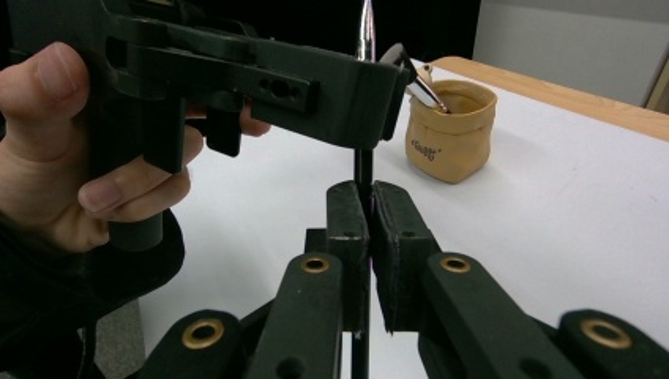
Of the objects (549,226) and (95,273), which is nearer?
(95,273)

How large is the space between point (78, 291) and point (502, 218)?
308 millimetres

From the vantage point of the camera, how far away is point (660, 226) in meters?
0.266

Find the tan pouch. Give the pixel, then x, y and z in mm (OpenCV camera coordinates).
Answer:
(450,135), at (105, -48, 308)

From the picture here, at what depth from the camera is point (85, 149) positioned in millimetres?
152

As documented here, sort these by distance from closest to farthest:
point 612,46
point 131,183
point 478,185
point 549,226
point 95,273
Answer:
point 131,183
point 95,273
point 549,226
point 478,185
point 612,46

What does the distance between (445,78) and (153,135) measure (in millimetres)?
498

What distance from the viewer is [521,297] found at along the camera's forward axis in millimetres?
239

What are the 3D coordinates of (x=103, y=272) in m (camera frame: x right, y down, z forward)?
(-0.130, 0.047, 0.192)

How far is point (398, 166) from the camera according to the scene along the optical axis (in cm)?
37.8

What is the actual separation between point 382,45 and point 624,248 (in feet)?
3.597

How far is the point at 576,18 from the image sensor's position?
1208mm

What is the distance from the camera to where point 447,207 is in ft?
1.044

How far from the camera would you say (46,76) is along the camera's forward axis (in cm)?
11.4

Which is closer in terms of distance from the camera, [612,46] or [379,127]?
[379,127]

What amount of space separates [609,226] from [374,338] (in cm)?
21.1

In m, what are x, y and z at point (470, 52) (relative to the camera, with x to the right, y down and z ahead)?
(0.579, -0.575, 1.443)

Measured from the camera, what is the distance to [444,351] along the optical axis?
64mm
